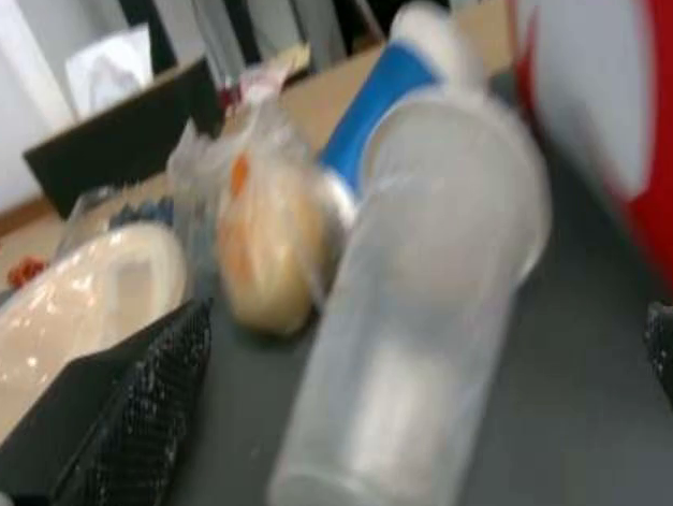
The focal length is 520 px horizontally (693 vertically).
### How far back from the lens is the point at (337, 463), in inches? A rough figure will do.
6 inches

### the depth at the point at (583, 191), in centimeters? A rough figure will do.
29 centimeters

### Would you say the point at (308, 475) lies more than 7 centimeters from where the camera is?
Yes

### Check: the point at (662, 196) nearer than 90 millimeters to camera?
No

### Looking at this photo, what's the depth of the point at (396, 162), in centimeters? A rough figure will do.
22 centimeters

